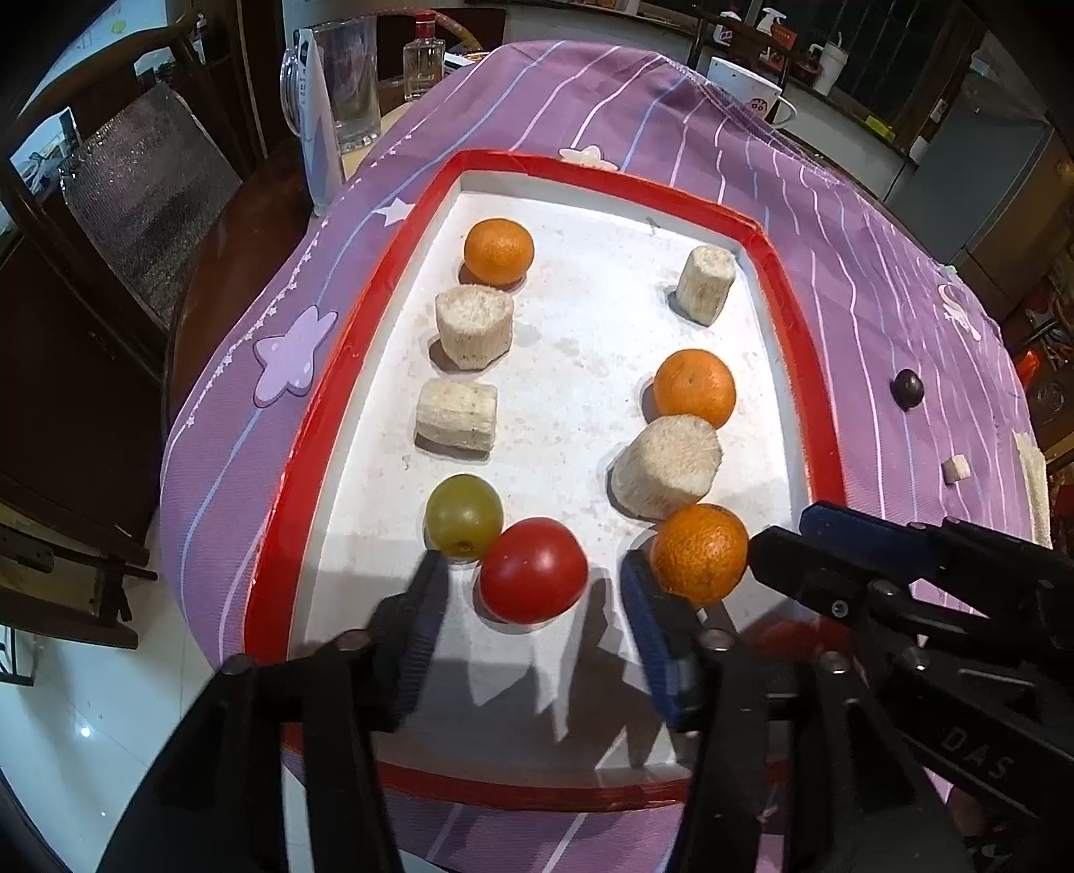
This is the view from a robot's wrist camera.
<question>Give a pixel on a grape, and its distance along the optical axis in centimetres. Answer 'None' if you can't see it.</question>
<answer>(462, 514), 12.2 cm</answer>
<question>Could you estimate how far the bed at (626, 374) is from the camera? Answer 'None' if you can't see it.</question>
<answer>None</answer>
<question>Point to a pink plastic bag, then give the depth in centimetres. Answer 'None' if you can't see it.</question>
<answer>None</answer>
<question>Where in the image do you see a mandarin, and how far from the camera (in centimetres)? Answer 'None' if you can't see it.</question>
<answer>(697, 551), 11.5 cm</answer>
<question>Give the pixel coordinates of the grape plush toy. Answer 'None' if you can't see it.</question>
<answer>None</answer>
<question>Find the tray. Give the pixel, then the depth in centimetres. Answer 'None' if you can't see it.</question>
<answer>(780, 286), 19.5 cm</answer>
